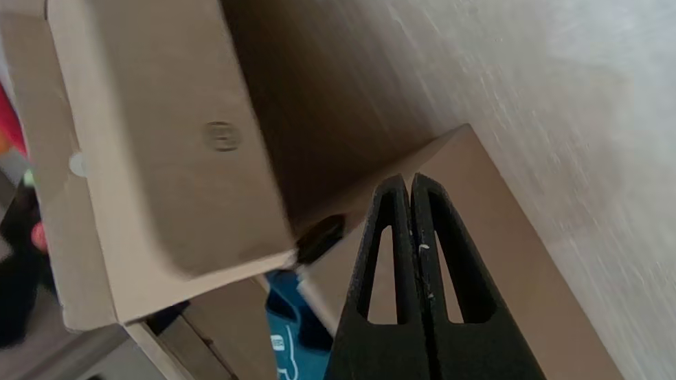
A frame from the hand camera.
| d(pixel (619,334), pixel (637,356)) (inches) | 0.6 |
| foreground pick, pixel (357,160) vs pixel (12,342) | pixel (357,160) |
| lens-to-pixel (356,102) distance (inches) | 10.2 |
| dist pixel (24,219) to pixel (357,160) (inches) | 33.9 |
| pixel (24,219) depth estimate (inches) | 35.0 |
